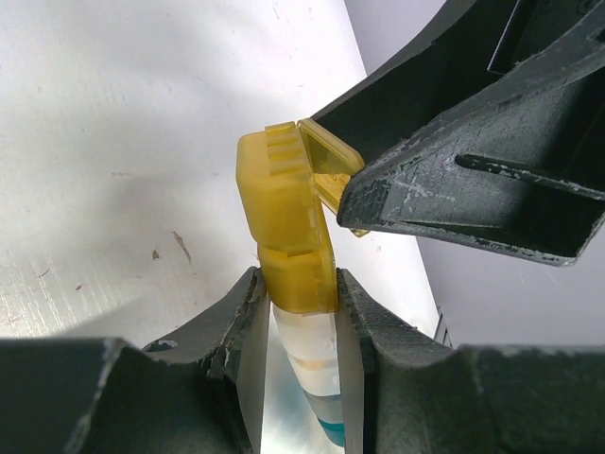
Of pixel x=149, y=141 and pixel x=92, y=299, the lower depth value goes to pixel x=92, y=299.
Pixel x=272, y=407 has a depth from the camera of 19.8 cm.
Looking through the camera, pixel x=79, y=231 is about 13.3 cm away.
